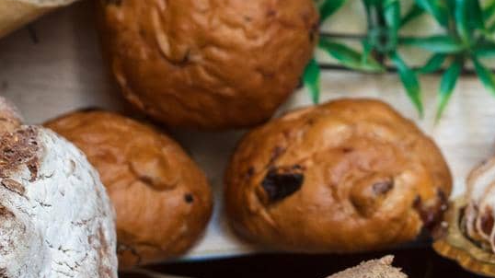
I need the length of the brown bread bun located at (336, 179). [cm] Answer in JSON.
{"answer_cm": 8.7}
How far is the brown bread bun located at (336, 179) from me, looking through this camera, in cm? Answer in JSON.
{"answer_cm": 58.9}
